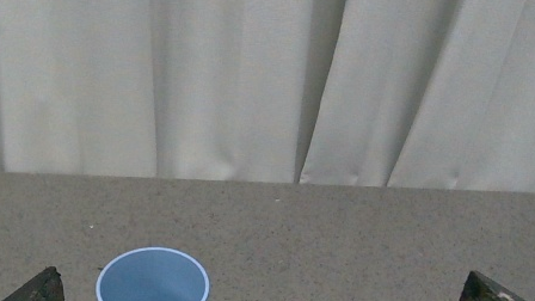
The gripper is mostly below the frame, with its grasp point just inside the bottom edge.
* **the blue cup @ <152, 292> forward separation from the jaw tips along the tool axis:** 8.8 inches
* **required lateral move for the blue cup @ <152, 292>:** Left
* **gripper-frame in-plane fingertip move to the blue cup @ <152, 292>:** Left 2.3 inches / down 7.6 inches
